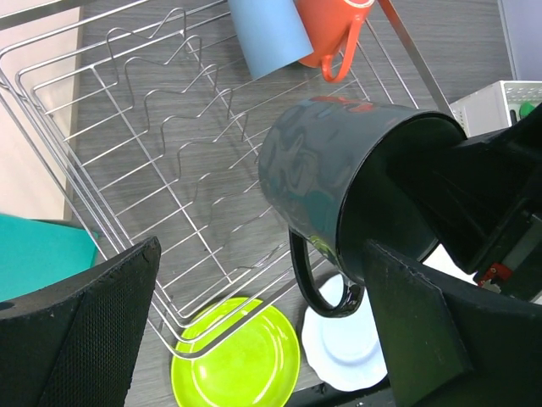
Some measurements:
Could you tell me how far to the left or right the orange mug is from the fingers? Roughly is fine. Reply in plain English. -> 0.07 meters right.
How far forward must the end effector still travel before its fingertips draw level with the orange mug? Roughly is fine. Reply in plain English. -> 0.30 meters ahead.
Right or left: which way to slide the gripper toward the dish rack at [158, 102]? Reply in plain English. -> That's left.
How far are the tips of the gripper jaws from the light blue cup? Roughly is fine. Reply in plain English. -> About 0.28 meters.
